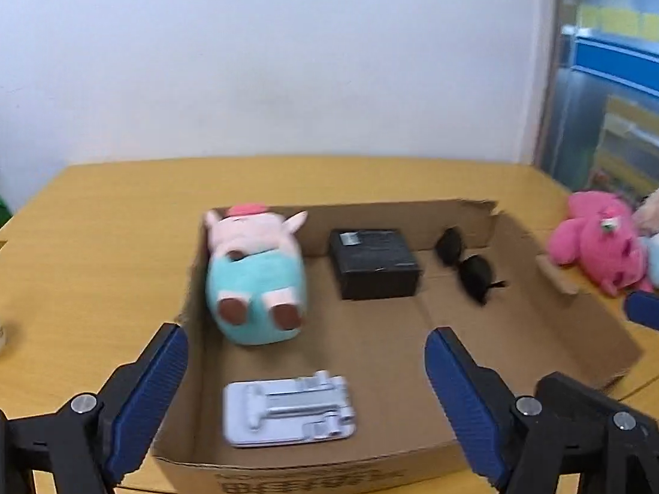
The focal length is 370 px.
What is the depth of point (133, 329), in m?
0.378
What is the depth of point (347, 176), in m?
0.813
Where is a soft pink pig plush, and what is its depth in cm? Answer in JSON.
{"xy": [597, 235], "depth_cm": 45.4}
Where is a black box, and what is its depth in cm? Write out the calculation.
Position in the image: (374, 265)
Opposite edges: (332, 264), (417, 264)
Size in the image = 417 − 332 = 85 px
Actual size ≈ 10.5 cm
Distance = focal length × actual size / size in the image = 370 × 10.5 / 85 = 45.7 cm
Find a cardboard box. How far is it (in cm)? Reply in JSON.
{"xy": [537, 327], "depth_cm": 39.1}
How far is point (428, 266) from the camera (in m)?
0.504
